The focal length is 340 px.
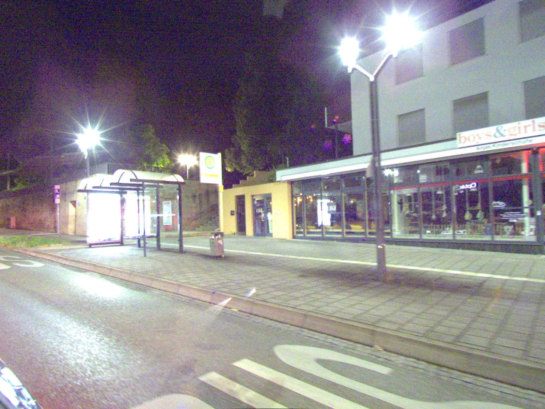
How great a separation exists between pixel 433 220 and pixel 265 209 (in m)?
7.94

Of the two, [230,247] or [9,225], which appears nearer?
[230,247]

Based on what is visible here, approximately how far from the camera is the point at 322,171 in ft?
47.3

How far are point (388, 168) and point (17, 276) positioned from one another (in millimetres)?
11860

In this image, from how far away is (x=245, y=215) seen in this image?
20519mm

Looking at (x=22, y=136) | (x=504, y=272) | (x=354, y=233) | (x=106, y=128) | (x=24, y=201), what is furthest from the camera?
(x=22, y=136)

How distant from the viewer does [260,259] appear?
10.1 m

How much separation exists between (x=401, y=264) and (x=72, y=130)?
190 ft

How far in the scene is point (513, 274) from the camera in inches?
277

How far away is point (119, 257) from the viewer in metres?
10.6

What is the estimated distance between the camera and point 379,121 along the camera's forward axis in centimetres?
710

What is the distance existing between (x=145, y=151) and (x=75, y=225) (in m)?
11.4

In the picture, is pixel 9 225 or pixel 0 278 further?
pixel 9 225

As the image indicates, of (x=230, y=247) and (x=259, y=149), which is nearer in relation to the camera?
(x=230, y=247)

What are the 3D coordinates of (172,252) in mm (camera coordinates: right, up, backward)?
(-3594, -1672, -12223)

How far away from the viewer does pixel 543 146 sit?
9.44 m

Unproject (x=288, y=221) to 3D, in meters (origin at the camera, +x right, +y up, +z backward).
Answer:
(0.78, -0.78, -16.38)

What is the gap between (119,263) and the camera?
9.33 m

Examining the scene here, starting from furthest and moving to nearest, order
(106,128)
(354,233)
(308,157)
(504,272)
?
(106,128) > (308,157) > (354,233) > (504,272)

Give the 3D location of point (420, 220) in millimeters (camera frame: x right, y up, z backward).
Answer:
(5199, -527, -11933)

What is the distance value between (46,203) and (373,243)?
23861mm

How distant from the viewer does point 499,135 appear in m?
9.64

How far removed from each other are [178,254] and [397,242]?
7.92m
